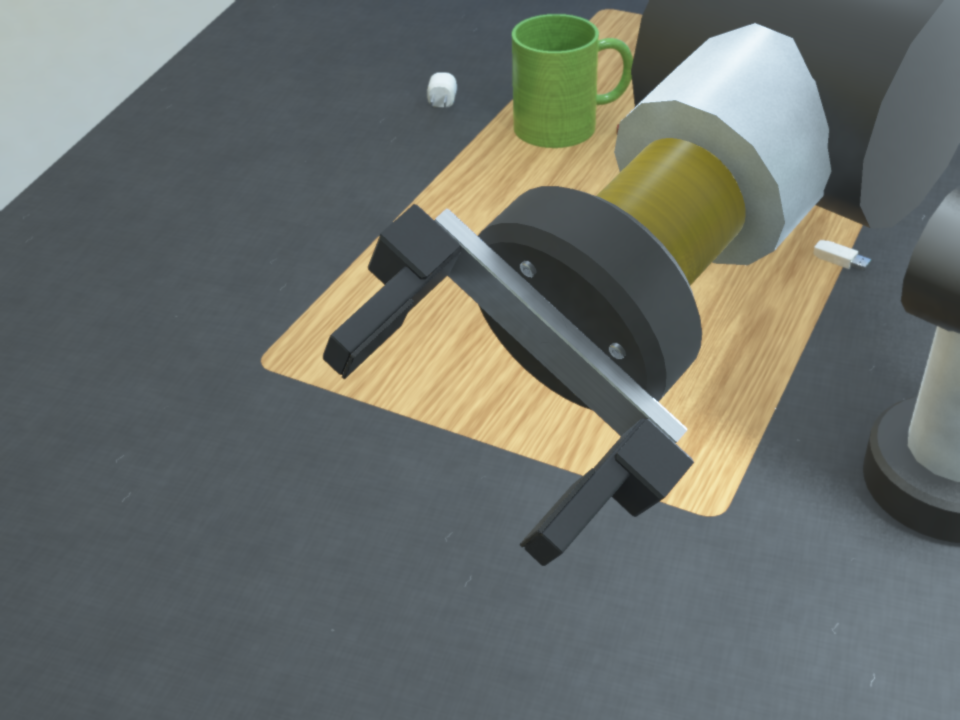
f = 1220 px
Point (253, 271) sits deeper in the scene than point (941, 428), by 26.8cm.
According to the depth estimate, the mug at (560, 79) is 110.4cm from the camera.
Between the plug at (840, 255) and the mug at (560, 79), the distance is 29.9cm.
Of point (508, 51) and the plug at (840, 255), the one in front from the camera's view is the plug at (840, 255).
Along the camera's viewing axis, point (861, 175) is 37.7cm out.
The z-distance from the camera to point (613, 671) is 70.6cm.
